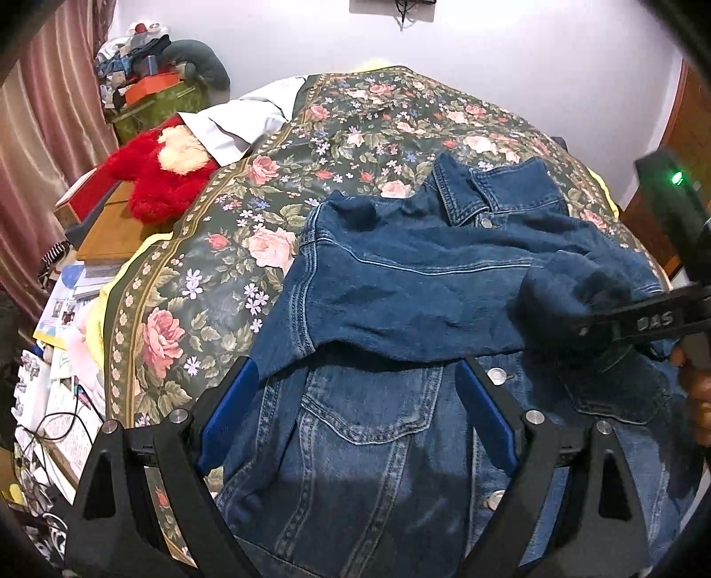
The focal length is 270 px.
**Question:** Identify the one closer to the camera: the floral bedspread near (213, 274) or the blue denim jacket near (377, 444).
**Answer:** blue denim jacket

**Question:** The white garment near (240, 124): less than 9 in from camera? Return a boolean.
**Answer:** false

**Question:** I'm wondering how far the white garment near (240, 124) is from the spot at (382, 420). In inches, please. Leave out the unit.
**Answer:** 22.6

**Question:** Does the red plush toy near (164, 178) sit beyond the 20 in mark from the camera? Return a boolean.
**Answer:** false

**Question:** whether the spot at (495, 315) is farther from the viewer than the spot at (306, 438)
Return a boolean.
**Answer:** true

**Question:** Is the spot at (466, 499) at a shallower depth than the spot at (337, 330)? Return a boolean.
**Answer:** true

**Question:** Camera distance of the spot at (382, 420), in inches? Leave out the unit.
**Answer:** 7.5

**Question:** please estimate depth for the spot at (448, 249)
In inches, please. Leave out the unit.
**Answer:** 11.9

